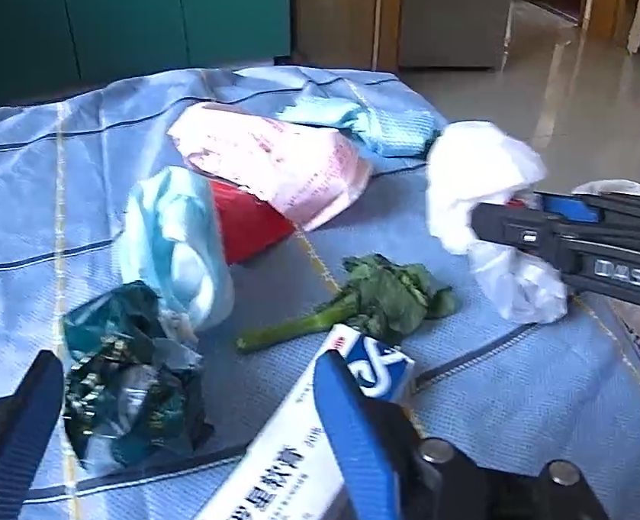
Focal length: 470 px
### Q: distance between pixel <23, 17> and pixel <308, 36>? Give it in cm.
105.2 centimetres.

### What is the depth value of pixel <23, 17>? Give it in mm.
1232 millimetres.

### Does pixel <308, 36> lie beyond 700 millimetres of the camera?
Yes.

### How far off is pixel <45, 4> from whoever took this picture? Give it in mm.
1244 millimetres.

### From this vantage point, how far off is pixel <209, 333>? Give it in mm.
238 millimetres.

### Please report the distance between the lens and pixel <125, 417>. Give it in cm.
15.4 centimetres.

